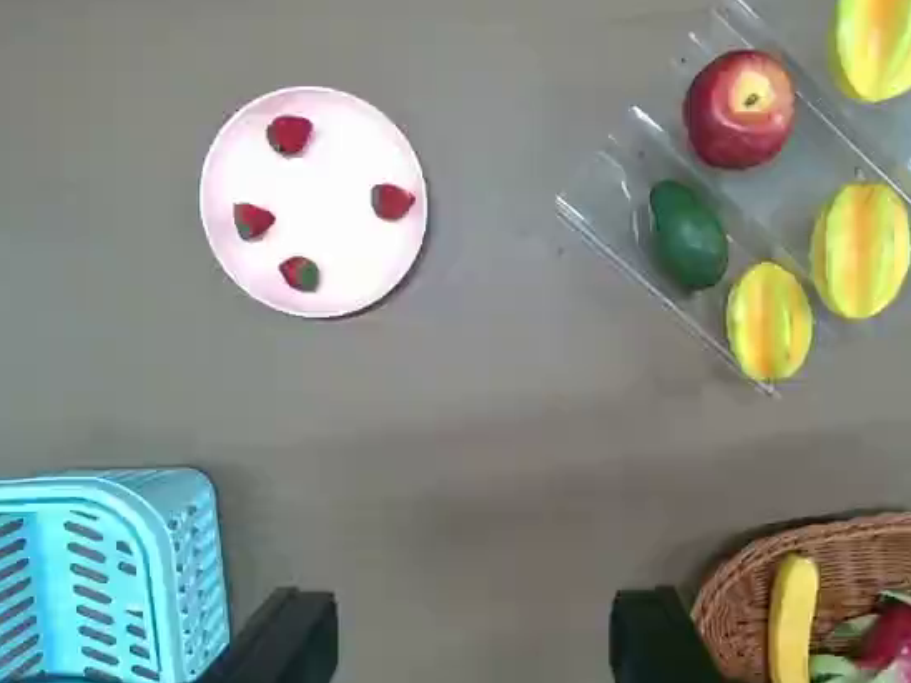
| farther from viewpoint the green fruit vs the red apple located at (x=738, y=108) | green fruit |
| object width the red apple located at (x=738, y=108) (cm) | 7.5 |
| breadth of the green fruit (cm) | 5.7 |
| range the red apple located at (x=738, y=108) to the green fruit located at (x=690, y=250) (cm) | 11.9 |
